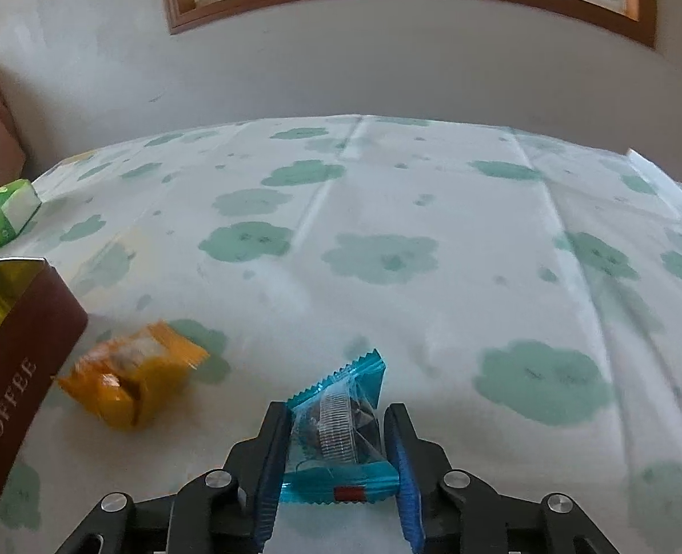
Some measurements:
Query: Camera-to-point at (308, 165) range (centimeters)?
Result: about 30.6 centimeters
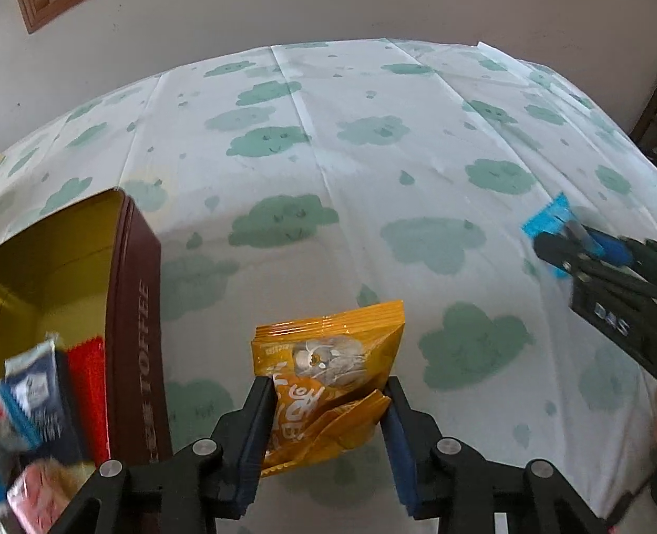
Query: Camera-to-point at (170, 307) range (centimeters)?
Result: about 16.9 centimeters
